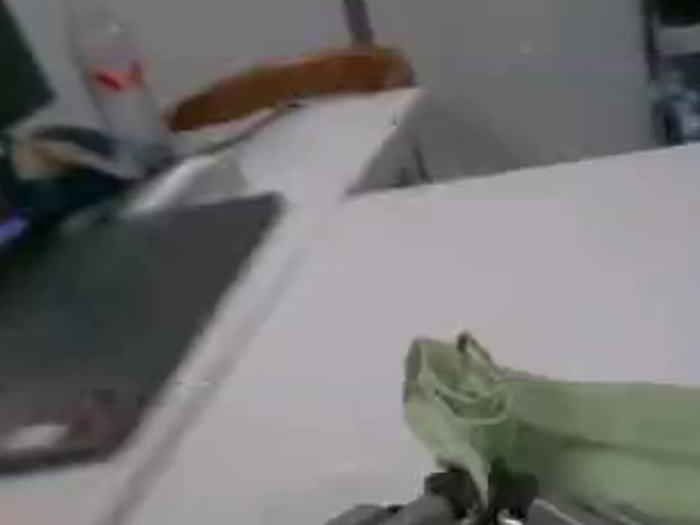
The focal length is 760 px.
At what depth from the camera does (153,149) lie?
902mm

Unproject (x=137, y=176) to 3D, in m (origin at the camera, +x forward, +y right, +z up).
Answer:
(0.906, -0.240, 0.097)

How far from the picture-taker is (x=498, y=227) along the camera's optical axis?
52.3cm

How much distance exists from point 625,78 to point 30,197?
140.3 centimetres

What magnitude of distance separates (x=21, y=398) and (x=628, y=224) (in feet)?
1.27

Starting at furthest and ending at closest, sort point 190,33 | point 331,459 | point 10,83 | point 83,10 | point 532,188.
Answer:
point 190,33 → point 10,83 → point 83,10 → point 532,188 → point 331,459

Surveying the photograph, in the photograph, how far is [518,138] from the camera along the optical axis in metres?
1.92

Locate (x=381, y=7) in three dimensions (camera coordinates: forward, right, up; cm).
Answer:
(187.8, 8.6, 62.1)

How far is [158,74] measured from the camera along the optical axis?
212.3 cm

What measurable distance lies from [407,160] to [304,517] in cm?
68.3

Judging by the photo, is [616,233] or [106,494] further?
[616,233]

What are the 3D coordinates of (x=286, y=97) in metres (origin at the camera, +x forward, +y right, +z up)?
(1.711, -0.133, 0.363)

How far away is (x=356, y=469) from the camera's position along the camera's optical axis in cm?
33.0

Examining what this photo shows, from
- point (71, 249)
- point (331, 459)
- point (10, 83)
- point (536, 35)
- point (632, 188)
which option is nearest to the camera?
point (331, 459)

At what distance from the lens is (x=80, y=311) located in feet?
1.85

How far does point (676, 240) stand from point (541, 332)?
0.385ft

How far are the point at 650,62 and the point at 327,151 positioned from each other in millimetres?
596

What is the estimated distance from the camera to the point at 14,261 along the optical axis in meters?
0.71

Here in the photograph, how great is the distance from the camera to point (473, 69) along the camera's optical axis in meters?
1.88

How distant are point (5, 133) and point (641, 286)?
83.5cm

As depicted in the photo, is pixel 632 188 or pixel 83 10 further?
pixel 83 10

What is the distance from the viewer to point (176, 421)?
40.8 cm
